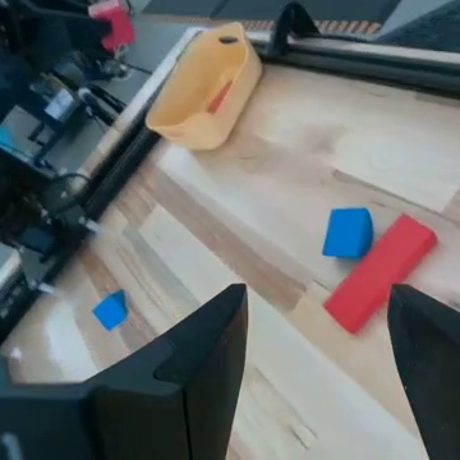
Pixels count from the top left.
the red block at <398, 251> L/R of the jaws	right
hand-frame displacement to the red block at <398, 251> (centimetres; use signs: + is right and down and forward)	7.1, 5.7, 17.1
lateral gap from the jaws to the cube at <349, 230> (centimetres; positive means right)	4.1
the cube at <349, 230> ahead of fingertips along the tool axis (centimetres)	19.8
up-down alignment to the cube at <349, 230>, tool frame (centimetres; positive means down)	5.2
